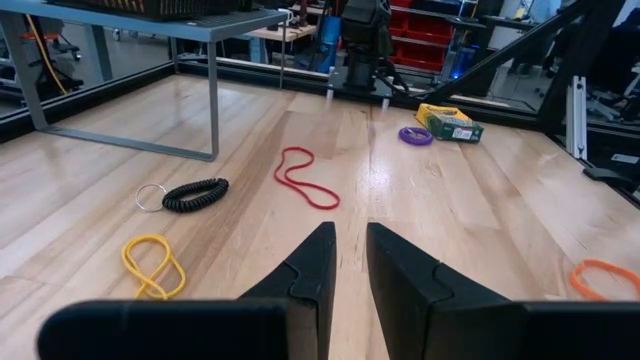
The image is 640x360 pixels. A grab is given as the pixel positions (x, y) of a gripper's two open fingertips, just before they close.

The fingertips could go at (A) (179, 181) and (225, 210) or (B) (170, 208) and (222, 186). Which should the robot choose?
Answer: A

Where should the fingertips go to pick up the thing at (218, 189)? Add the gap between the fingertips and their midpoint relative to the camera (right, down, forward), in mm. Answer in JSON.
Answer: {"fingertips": [[172, 183], [223, 213]], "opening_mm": 69, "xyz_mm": [-115, 13, 295]}

